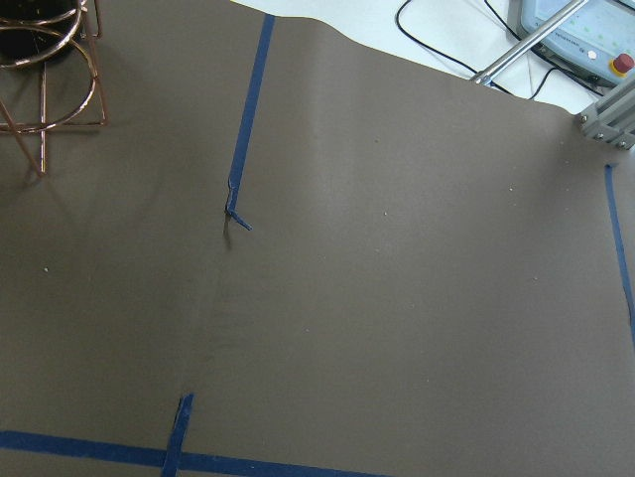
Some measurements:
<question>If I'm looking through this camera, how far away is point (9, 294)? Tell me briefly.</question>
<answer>It's roughly 11.6 inches from the lens.</answer>
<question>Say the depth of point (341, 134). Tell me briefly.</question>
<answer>The camera is 16.7 inches from point (341, 134).</answer>
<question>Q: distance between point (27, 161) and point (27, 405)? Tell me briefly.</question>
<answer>approx 6.6 inches</answer>
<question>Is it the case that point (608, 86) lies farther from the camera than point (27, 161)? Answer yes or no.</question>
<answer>yes</answer>
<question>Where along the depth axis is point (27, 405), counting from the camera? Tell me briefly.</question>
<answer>About 10.8 inches.</answer>
